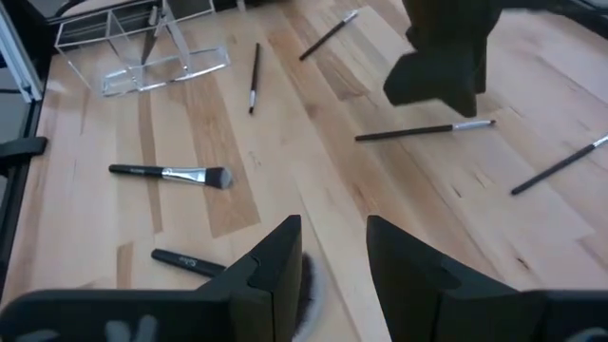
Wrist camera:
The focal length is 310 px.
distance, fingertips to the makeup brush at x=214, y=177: 222 millimetres
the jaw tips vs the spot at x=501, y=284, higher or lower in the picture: higher
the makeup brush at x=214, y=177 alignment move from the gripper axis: 101 millimetres to the left and 56 millimetres down
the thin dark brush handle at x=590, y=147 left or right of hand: right
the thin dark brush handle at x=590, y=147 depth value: 303 millimetres
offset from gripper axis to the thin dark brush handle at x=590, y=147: 272 millimetres to the right and 28 millimetres down
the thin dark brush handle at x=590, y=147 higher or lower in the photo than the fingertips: higher
